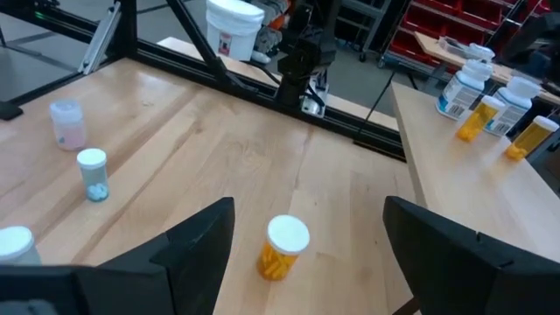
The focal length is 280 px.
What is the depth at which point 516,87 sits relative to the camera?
41.3cm

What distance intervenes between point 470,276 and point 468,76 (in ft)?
1.459

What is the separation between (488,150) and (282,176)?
0.972 feet

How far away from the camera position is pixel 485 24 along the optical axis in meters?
3.362

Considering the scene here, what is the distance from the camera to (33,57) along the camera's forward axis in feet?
6.527

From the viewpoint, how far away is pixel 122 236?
30.5 cm

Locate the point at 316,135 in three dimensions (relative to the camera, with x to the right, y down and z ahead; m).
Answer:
(0.072, -0.049, 0.577)

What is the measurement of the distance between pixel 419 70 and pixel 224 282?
4.195 metres

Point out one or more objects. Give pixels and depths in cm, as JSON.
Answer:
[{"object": "white cap", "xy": [283, 247], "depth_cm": 27.6}]

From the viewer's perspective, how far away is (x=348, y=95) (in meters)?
2.825

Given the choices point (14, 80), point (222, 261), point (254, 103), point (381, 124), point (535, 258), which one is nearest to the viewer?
point (535, 258)

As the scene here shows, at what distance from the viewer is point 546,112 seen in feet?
7.768

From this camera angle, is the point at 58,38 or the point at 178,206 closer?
the point at 178,206

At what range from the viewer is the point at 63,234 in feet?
0.946

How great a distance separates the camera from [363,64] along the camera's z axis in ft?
12.460

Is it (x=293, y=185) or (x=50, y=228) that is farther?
(x=293, y=185)

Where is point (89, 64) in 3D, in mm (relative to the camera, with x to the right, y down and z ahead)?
(-353, -175, 517)

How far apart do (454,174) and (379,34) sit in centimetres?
416.2
